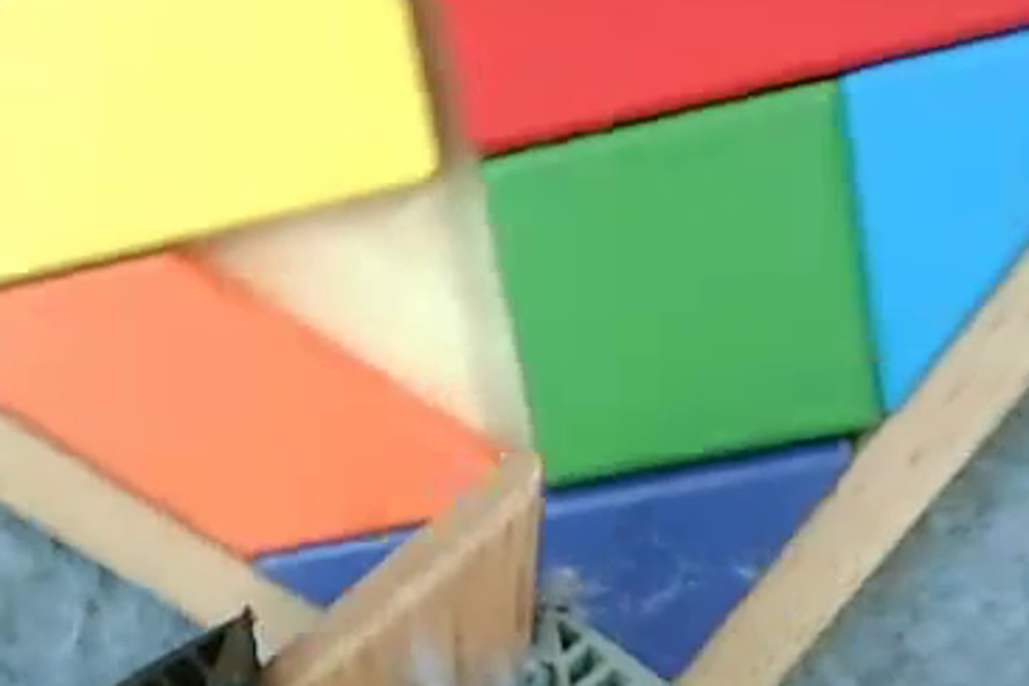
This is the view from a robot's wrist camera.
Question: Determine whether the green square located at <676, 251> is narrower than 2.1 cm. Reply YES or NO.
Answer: NO.

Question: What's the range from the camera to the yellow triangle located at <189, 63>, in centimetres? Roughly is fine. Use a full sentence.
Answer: Measured from the camera, the yellow triangle located at <189, 63> is 13 cm away.

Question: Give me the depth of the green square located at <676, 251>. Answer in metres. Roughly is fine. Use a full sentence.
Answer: Measured from the camera, the green square located at <676, 251> is 0.13 m away.

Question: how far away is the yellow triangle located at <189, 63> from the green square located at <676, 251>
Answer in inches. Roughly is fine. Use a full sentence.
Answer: A straight line from the green square located at <676, 251> to the yellow triangle located at <189, 63> would be 2 in long.

